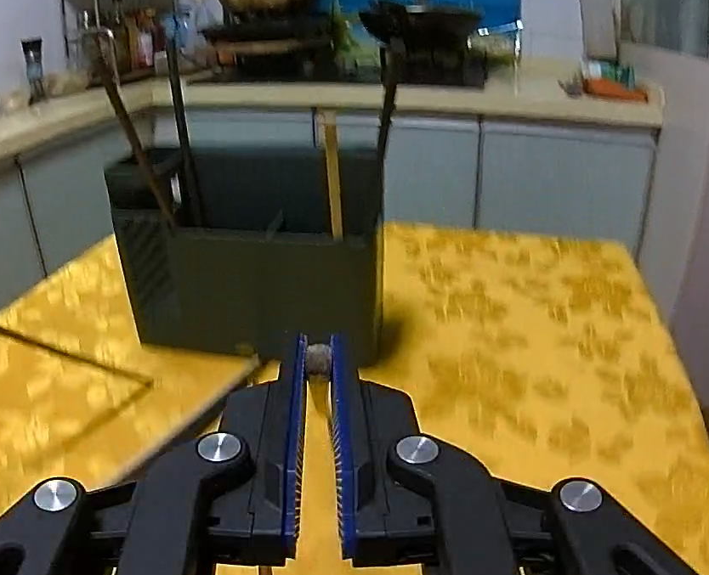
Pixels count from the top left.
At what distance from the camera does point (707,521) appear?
25.4 centimeters.

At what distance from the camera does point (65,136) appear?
94.1 centimeters.

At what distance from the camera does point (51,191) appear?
93.4 centimeters.

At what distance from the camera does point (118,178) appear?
36.3 centimeters.

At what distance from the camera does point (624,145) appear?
95.7 centimeters.

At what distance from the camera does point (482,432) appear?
35.1 centimeters.

